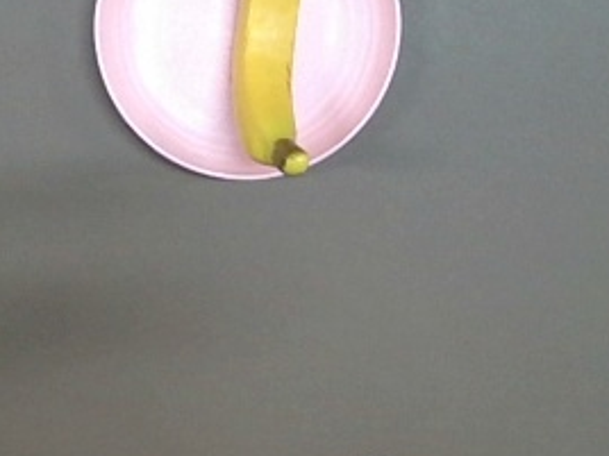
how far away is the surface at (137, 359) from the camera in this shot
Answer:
About 61.6 centimeters.
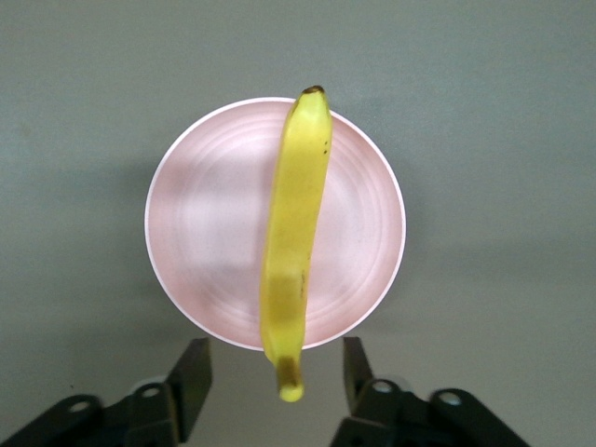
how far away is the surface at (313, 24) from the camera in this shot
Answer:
About 27.0 centimeters.
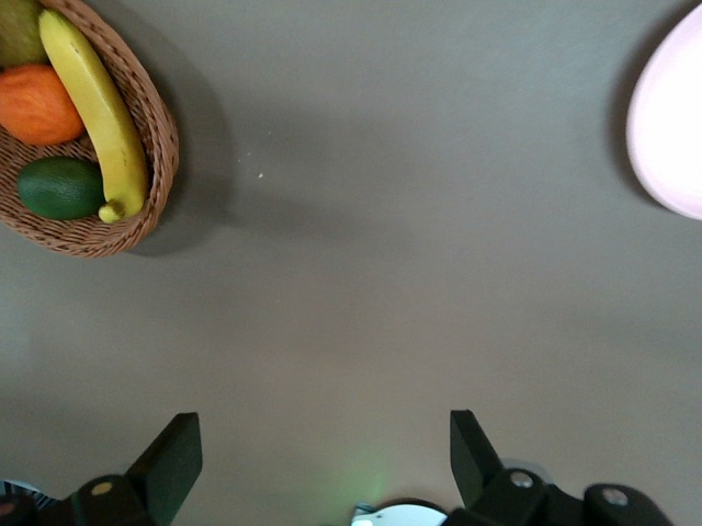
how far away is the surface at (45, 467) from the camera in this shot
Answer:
About 70.5 centimeters.
